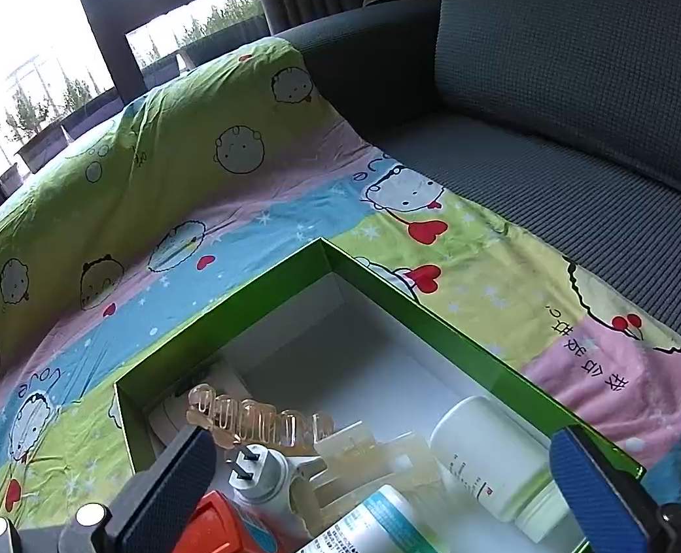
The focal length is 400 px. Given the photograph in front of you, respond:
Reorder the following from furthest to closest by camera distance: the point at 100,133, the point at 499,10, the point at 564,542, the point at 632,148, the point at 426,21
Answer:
the point at 426,21
the point at 100,133
the point at 499,10
the point at 632,148
the point at 564,542

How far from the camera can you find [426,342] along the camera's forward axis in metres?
0.25

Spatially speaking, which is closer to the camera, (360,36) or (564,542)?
(564,542)

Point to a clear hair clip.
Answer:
(256, 419)

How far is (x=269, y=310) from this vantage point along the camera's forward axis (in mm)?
317

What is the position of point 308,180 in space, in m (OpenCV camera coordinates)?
(-0.047, -0.136, 0.558)

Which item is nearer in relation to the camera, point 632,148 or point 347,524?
point 347,524

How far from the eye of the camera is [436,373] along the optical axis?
26.5cm

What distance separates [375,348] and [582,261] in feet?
0.70

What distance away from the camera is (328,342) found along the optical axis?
1.068 feet

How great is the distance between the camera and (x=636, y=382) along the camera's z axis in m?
0.21

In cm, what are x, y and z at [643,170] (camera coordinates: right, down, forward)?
(38.8, -15.2, 40.4)

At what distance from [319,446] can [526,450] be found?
0.12 meters

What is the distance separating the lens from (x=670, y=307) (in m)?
0.26

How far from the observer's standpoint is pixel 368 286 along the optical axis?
284mm

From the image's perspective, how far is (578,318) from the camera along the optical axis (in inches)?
10.86

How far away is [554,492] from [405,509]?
74mm

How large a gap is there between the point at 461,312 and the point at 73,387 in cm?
44.8
